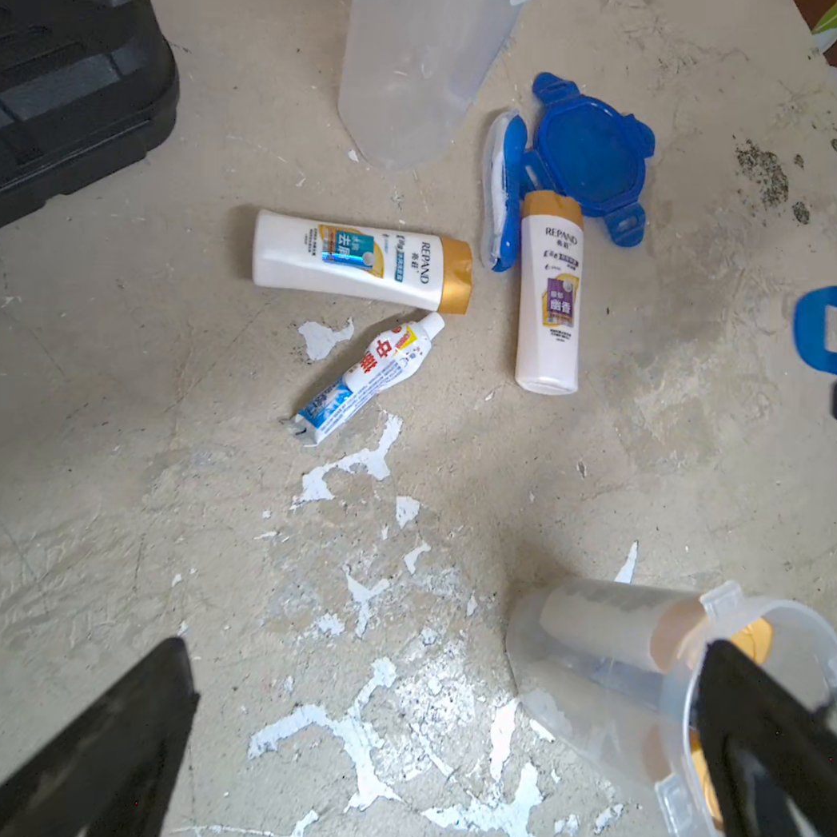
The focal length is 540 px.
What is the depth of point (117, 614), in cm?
23.6
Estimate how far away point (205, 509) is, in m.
0.26
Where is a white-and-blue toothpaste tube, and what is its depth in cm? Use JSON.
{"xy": [399, 349], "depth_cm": 29.0}
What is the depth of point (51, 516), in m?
0.24
